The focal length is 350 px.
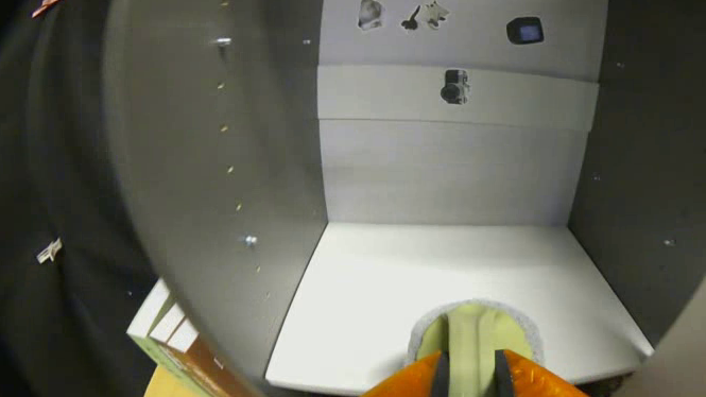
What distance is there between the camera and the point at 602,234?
32.4 centimetres

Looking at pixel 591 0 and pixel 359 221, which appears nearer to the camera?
pixel 591 0

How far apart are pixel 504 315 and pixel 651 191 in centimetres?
22.6

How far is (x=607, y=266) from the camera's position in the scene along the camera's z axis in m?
0.305

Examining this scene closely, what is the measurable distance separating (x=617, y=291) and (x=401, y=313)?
0.787ft

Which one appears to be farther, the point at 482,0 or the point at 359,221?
the point at 359,221

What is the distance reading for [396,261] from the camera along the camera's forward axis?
39.8 centimetres

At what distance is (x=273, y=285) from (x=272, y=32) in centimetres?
25.7

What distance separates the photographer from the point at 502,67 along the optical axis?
35.9 cm

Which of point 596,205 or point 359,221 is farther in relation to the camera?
point 359,221

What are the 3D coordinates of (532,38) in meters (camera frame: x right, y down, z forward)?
(0.203, -0.228, 0.331)

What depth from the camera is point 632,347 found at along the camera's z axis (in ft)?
0.666

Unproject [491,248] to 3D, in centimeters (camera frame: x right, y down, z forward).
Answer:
(17.4, 7.5, 40.5)

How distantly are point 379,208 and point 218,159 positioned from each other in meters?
0.293

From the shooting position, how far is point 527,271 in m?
0.349

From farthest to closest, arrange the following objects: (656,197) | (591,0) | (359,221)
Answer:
(359,221) → (591,0) → (656,197)

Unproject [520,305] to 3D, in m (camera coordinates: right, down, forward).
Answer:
(0.161, 0.125, 0.295)

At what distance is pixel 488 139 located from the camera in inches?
15.86

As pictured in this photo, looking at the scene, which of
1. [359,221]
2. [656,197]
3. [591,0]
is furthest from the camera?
[359,221]

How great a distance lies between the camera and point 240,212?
257 mm

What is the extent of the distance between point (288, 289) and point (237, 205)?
13.2 centimetres

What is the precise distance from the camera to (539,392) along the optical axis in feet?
0.270

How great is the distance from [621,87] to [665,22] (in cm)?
11.4
